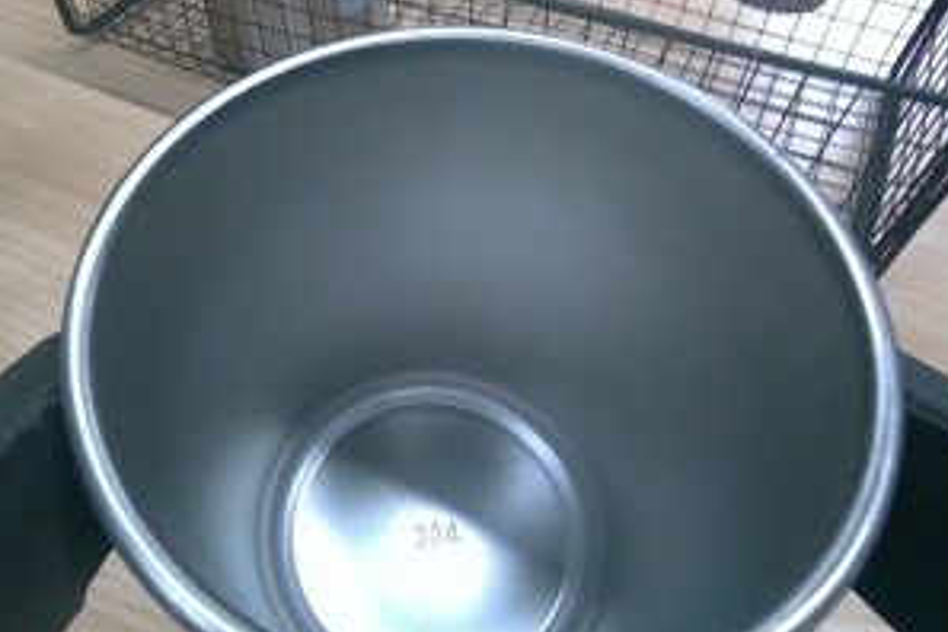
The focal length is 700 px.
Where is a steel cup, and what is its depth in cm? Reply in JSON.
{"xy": [467, 355], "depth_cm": 11.6}
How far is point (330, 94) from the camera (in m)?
0.088
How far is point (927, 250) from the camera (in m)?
0.247
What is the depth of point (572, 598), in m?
0.099
